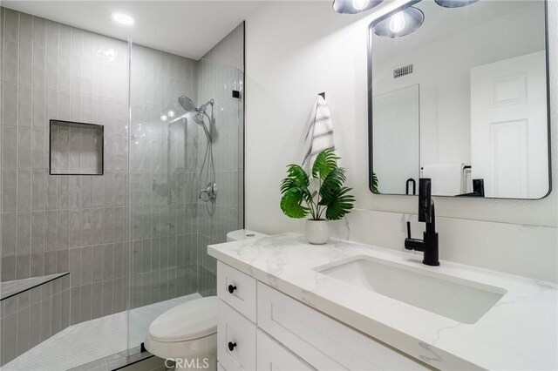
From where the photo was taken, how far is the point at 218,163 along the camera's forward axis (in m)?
2.02

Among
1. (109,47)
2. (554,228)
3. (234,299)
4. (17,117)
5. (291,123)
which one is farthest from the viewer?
(109,47)

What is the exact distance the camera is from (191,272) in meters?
2.05

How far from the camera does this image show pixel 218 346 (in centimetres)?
108

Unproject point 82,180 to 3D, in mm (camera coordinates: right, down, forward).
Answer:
(-1578, -38, 2078)

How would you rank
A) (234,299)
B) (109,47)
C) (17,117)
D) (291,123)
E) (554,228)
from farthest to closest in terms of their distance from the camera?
(109,47) → (17,117) → (291,123) → (234,299) → (554,228)

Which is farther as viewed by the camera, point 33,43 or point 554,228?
point 33,43

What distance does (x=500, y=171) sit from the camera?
2.64 ft

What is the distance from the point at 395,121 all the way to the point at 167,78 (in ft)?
5.58

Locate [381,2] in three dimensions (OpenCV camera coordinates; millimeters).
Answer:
(420, -752, 1062)

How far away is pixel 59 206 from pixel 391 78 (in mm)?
2408

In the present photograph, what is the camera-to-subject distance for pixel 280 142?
1642mm

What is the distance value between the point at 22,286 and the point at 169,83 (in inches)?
68.3

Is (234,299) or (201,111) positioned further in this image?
(201,111)

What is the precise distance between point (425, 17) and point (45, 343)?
116 inches

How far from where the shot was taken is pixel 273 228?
1.70 metres

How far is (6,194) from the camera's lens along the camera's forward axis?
70.9 inches

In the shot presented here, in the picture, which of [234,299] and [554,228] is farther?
[234,299]

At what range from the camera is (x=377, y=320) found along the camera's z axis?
51 cm

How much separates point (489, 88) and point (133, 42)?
2.61 metres

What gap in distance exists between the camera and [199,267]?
208 centimetres

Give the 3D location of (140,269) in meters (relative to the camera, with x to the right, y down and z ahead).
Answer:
(-0.96, 0.59, 1.80)

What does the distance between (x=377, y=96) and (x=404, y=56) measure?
18cm
